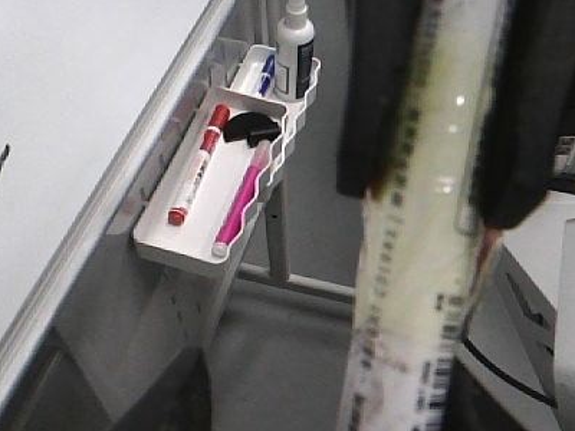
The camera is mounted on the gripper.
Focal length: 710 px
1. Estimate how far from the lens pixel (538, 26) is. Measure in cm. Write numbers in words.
Nine centimetres.
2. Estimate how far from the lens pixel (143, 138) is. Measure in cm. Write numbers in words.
Forty-seven centimetres.
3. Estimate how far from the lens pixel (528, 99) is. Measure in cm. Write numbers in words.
Nine centimetres.
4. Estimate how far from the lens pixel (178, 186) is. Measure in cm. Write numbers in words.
Sixty-three centimetres.
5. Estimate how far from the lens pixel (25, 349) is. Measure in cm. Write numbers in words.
Thirty-eight centimetres.
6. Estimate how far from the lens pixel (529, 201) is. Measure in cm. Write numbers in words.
Nine centimetres.
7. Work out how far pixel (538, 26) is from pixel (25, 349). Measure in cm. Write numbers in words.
Thirty-five centimetres.
